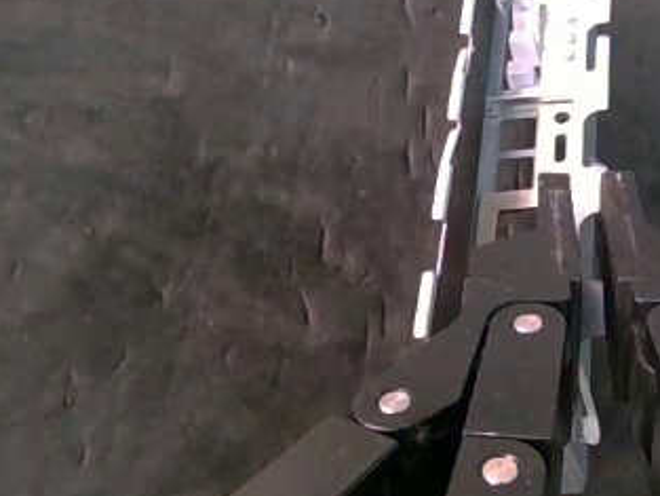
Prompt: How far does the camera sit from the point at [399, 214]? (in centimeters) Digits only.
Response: 19.4

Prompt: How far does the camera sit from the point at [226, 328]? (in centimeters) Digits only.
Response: 17.7

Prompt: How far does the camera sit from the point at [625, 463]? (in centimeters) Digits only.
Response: 18.3

